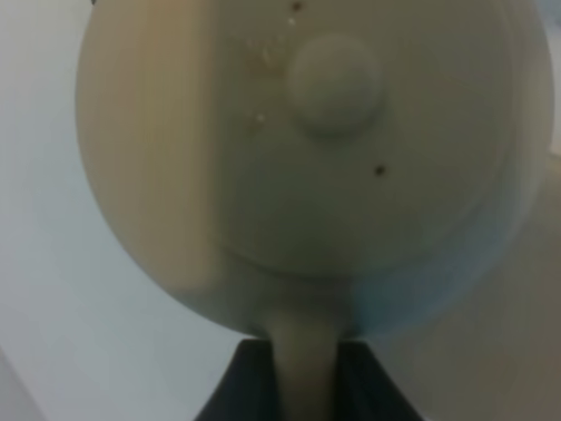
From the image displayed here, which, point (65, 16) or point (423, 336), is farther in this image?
point (65, 16)

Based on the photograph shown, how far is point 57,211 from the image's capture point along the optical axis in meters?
0.311

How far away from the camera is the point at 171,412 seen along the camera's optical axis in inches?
12.92

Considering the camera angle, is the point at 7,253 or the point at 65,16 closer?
the point at 65,16

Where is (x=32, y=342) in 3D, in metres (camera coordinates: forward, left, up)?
(0.356, 0.129, -0.069)

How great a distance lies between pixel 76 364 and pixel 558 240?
24.9 centimetres

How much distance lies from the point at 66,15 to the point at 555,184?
192mm

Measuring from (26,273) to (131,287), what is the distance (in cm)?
6.5

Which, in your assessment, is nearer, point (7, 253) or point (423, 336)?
point (423, 336)

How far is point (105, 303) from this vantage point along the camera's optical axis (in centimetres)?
31.9

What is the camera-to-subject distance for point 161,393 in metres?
0.327

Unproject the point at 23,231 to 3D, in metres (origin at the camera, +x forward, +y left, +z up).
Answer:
(0.325, 0.122, -0.010)

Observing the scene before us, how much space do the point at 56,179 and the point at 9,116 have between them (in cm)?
3.5

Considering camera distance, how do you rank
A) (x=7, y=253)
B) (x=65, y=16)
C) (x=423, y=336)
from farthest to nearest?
(x=7, y=253) → (x=65, y=16) → (x=423, y=336)

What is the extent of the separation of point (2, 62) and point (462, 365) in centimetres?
22.2

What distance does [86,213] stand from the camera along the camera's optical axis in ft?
0.994

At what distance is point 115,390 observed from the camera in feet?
1.117

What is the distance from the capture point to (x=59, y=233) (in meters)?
0.315

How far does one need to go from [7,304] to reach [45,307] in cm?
2.8

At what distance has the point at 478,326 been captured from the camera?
0.205 metres

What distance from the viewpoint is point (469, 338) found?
0.207m

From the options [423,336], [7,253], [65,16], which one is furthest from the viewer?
[7,253]

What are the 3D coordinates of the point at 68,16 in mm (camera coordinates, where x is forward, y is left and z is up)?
(267, 84, 77)
